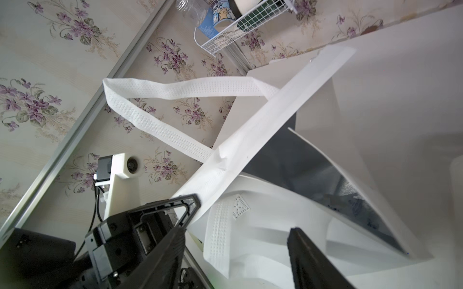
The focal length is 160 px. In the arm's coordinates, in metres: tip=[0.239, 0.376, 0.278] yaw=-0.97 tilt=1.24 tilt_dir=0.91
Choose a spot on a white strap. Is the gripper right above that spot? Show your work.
White strap: at (123, 88)
Spot straight below the gripper: (344, 263)
Error right in the picture ≈ -0.068 m
Error up in the picture ≈ 0.110 m
Picture right, in the arm's axes = (cos(yaw), sin(yaw)) = (cos(-0.97), sin(-0.97)) = (0.565, -0.825)
Picture up, in the arm's axes = (-sin(yaw), cos(yaw)) = (0.825, 0.565)
Move = error right × picture right + error up × picture up = -0.068 × (0.565, -0.825) + 0.110 × (0.825, 0.565) = (0.052, 0.118) m
Target = tip + move = (0.239, 0.376) + (0.052, 0.118) = (0.291, 0.494) m
Length of the move = √(0.052² + 0.118²) = 0.129 m
Lined up (within 0.02 m)? 0.129 ≥ 0.02, so no
